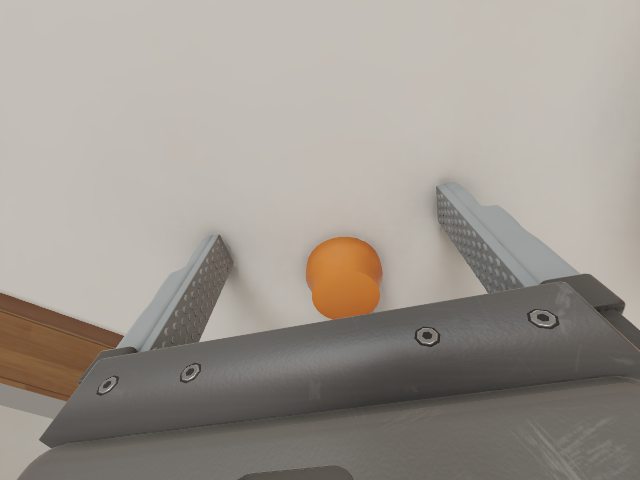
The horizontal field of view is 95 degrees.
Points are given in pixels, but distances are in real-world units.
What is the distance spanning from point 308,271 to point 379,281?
3.8 centimetres

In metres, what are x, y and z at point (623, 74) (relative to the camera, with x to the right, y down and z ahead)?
(0.119, -0.065, 0.116)

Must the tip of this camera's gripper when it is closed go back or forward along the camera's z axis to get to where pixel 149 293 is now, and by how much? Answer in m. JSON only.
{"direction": "forward", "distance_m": 0.027}

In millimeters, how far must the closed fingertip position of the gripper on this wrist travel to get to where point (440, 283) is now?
77

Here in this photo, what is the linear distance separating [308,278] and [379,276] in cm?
3.8

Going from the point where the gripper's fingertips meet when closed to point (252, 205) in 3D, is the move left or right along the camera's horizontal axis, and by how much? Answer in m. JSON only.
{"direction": "left", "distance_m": 0.037}

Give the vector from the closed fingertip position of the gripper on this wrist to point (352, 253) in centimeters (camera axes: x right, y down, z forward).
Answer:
(1.3, 1.3, -0.5)

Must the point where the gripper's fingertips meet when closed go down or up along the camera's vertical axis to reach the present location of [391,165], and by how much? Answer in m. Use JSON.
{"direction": "up", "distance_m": 0.028}

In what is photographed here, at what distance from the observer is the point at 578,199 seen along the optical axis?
5.65 inches

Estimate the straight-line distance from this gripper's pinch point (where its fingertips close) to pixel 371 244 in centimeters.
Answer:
2.7

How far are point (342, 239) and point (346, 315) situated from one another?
0.039 metres

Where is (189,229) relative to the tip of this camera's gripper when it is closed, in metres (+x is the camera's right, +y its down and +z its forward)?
(-0.072, 0.001, 0.003)

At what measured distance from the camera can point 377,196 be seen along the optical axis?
14.4 centimetres

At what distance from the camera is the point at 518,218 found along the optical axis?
5.88 inches

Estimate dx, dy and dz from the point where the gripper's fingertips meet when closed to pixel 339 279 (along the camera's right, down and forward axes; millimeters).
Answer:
(6, 25, -13)

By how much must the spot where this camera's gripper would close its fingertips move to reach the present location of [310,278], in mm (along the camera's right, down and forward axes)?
(-8, 27, 4)

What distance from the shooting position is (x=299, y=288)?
0.176 metres

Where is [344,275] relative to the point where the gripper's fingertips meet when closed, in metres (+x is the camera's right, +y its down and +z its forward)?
(0.008, 0.023, -0.014)

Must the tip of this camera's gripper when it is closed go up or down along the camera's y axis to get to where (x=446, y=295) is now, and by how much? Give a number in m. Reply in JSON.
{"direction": "down", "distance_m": 0.040}

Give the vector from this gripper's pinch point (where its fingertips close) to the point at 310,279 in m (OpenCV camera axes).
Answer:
(-0.008, 0.028, 0.004)
